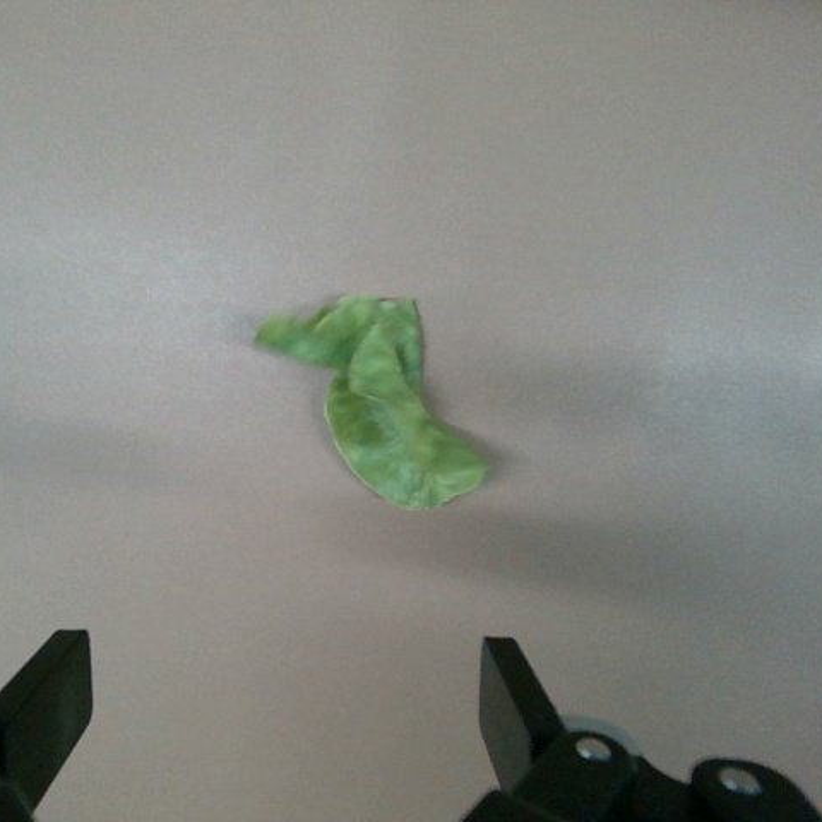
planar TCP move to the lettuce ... Right by 3.7 centimetres, up by 5.4 centimetres
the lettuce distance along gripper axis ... 18.2 centimetres
